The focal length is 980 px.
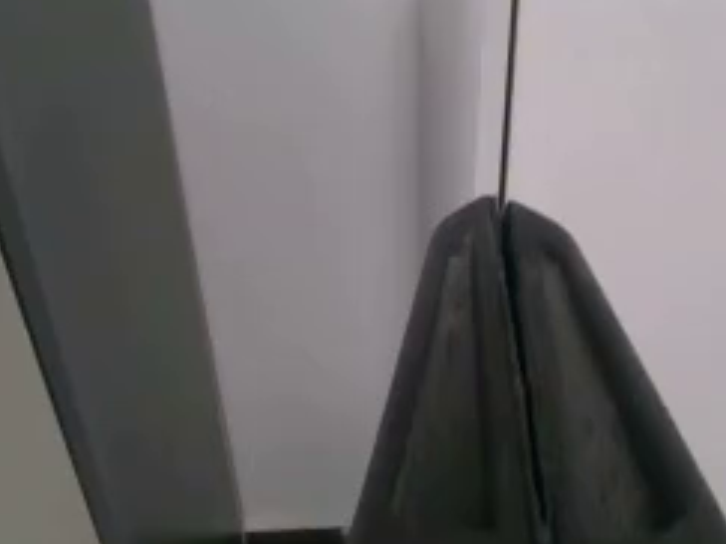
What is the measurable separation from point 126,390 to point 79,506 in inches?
3.18

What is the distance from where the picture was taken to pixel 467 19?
0.43 meters

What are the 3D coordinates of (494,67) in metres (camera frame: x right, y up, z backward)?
(0.055, 0.085, -0.402)

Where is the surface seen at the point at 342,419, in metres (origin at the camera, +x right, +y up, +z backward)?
(-0.019, -0.144, -0.947)

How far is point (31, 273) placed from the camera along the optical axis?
46.6 centimetres

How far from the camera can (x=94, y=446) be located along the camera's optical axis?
0.54 metres

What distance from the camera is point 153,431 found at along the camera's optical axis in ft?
2.21

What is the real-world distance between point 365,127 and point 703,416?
1.150 ft

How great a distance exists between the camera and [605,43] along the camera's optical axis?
0.40 m

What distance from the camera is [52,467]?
0.54m

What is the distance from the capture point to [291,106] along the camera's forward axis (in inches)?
29.40

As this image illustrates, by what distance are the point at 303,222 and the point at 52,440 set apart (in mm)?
329

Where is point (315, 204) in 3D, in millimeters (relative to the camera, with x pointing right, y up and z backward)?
(-38, 54, -796)

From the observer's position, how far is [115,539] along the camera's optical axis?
0.58 metres

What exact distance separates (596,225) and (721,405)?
152 millimetres

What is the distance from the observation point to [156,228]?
69.5 cm

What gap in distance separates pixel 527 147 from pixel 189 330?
0.44 metres
